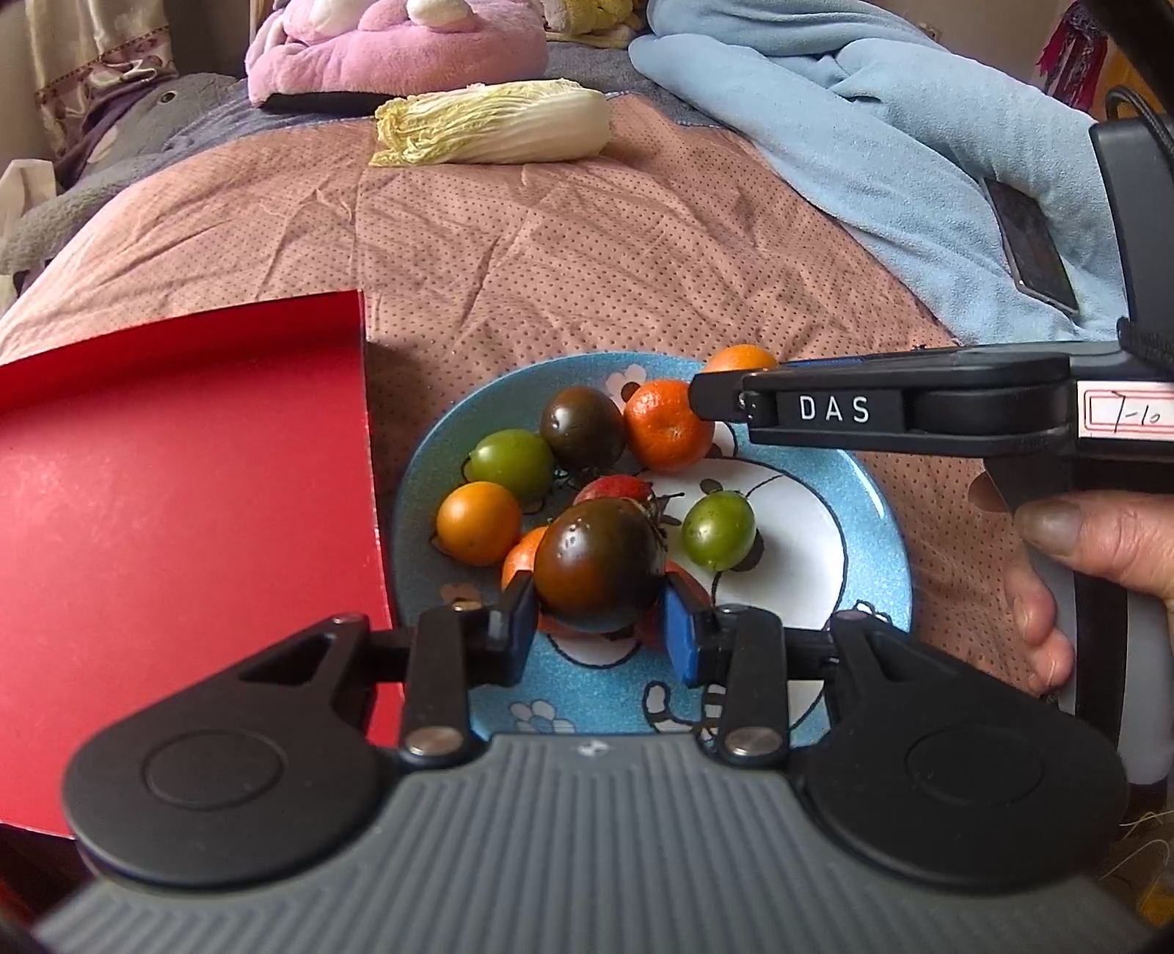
Input: If the image were displayed upside down on a monitor, which of the phone or the pink plush toy would a viewer see further up the screen?
Output: the phone
Input: If the camera pans right, does the phone leave the frame later or earlier than whatever is at the centre right now?
Output: later
Input: If a scanner swept across the photo starting from its left edge, which would it reach first, the phone or the pink plush toy?
Output: the pink plush toy
Input: Which side border of the image, right or left, has less space between it and the pink plush toy?
Output: left
Input: If pixel rows were numbered from the bottom of the photo upward, which of the pink plush toy or the dark brownish tomato at [601, 558] would sit on a lower-numbered row?
Output: the dark brownish tomato
Input: Would a camera move just long enough to touch the dark brownish tomato at [601, 558] be too short to touch the pink plush toy?
Output: yes
